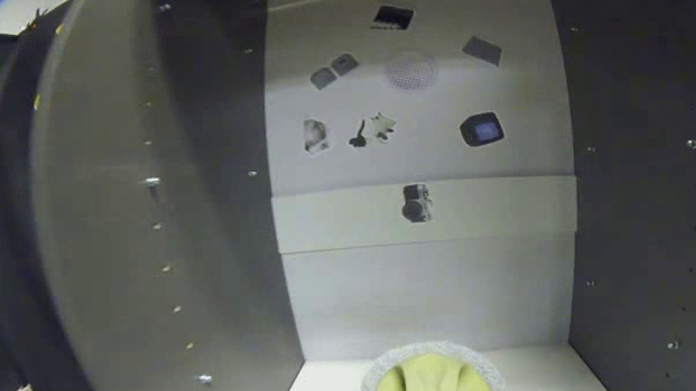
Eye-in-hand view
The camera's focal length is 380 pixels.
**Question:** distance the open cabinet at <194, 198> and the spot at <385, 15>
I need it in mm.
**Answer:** approx. 319 millimeters

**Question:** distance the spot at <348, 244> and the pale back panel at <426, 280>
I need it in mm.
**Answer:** approx. 100 millimeters

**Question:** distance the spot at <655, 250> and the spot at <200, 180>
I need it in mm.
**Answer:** approx. 359 millimeters

